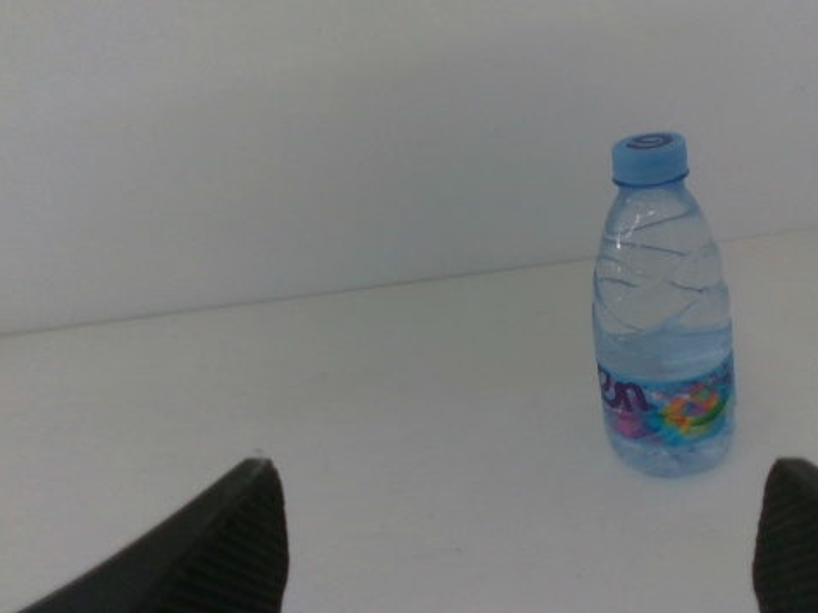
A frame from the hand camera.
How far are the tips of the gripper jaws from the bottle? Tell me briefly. Looks like 9.0 inches.
